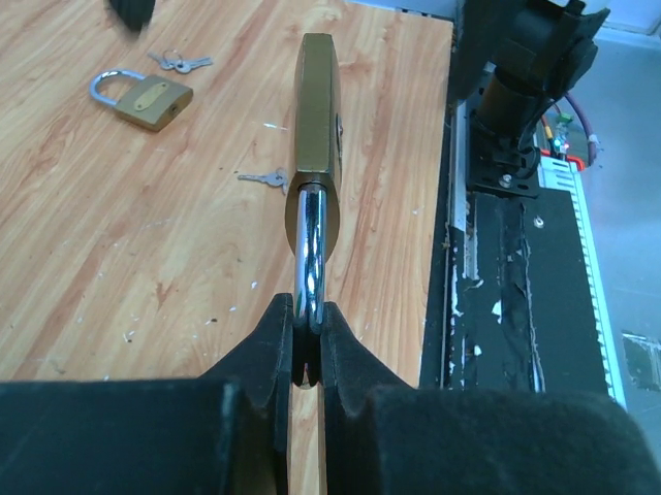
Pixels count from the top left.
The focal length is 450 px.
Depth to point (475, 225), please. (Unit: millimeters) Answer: 415
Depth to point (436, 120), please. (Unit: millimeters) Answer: 497
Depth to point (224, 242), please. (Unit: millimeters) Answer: 369
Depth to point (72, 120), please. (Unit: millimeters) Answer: 430
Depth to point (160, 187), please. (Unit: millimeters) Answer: 395
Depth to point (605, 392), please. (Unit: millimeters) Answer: 331
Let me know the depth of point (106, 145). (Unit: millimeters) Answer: 416
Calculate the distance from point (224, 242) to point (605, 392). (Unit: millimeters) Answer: 311
